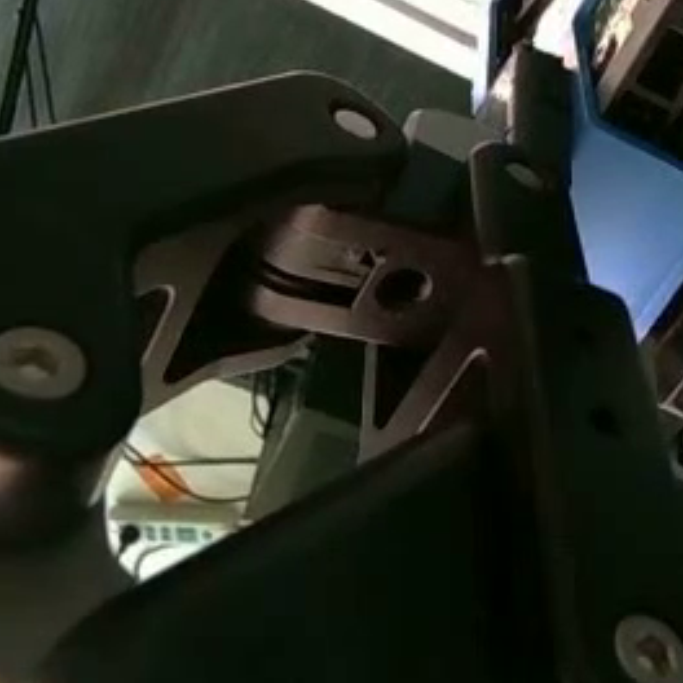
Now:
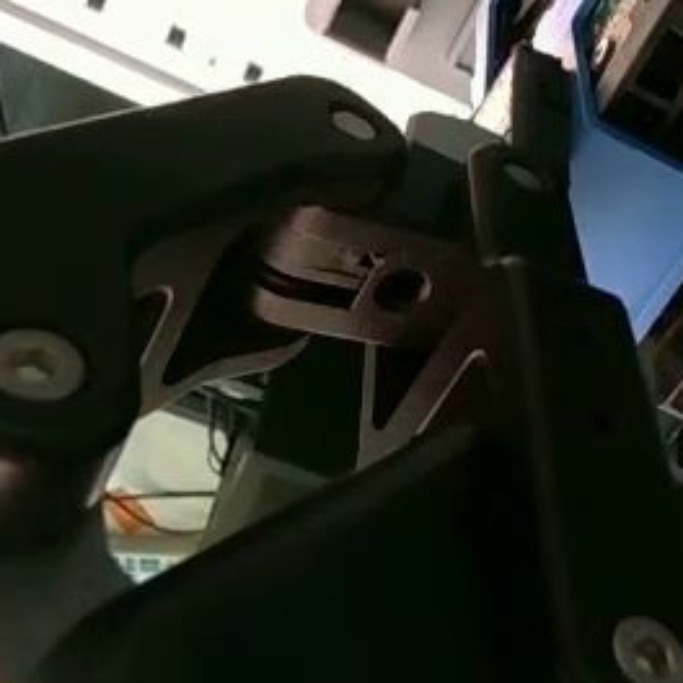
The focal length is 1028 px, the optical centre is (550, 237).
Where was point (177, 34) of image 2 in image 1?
out of view
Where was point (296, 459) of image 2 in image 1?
[347, 417]
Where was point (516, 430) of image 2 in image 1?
on the gripper
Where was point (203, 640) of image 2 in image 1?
on the gripper
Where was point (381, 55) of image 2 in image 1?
out of view
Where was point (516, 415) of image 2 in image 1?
on the gripper
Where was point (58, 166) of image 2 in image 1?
on the gripper
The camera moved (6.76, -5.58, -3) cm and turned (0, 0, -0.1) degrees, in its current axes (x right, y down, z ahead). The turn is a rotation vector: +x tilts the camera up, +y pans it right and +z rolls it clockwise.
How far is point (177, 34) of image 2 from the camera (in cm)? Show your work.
In image 1: out of view, so can't triangulate
Depth by eye ≈ 50.0 cm
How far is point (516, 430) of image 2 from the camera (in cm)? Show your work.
In image 1: it moves with the camera, so can't triangulate
Depth by eye ≈ 8.1 cm
